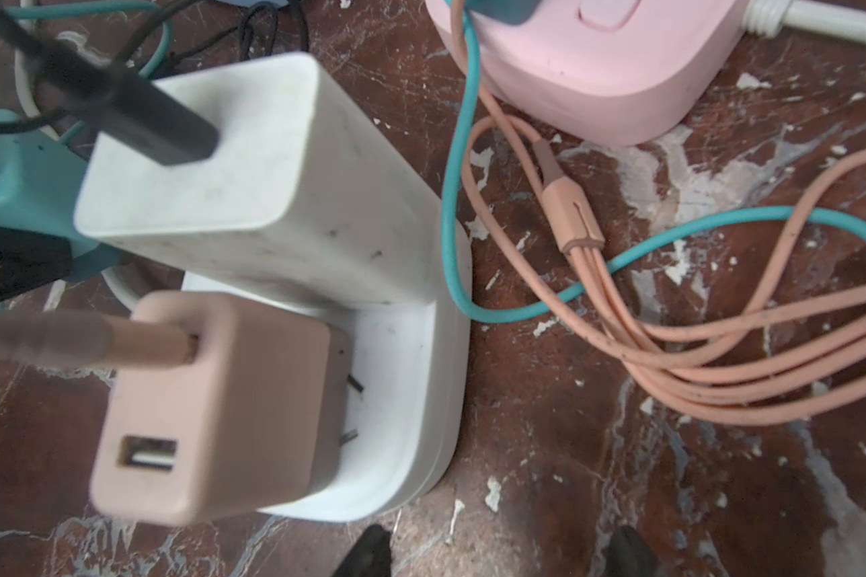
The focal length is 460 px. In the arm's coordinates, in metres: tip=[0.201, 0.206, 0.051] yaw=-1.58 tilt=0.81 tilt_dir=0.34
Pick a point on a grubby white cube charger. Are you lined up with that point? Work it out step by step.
Grubby white cube charger: pixel (296, 222)
Spot straight below the gripper: (538, 509)
Gap right in the picture ≈ -0.017 m
Gap up in the picture ≈ 0.053 m
Picture right, in the arm's axes = (cos(yaw), sin(yaw)) = (cos(-1.58), sin(-1.58)) = (-0.009, -1.000)
Picture up, in the arm's axes = (-sin(yaw), cos(yaw)) = (1.000, -0.009)
Move = gap right × picture right + gap up × picture up = -0.017 × (-0.009, -1.000) + 0.053 × (1.000, -0.009) = (0.053, 0.017) m
New position = tip + move = (0.201, 0.206) + (0.053, 0.017) = (0.254, 0.223) m
Distance to move = √(0.053² + 0.017²) = 0.056 m
Lined up (within 0.02 m)? 0.056 ≥ 0.02, so no
